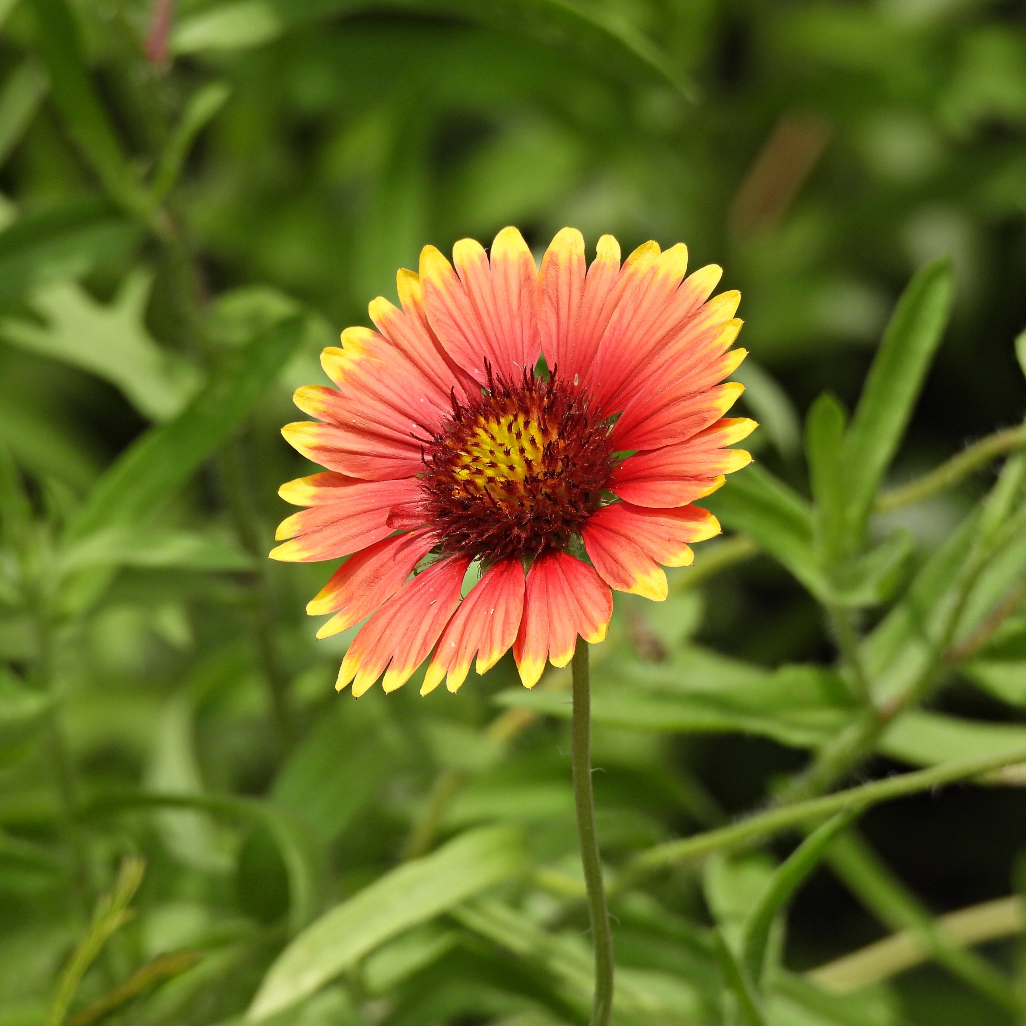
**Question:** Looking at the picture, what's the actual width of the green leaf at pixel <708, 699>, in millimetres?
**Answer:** 9 millimetres wide.

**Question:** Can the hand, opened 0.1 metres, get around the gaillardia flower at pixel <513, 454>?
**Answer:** Yes

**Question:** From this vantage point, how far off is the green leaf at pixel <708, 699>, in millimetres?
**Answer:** The green leaf at pixel <708, 699> sits about 220 millimetres away.

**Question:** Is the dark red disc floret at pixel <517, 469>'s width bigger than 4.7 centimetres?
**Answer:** No

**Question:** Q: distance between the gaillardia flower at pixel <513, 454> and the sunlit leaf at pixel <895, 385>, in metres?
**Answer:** approx 0.046 metres

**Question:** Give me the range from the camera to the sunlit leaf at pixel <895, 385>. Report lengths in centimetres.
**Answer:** Estimated at 21.9 centimetres.

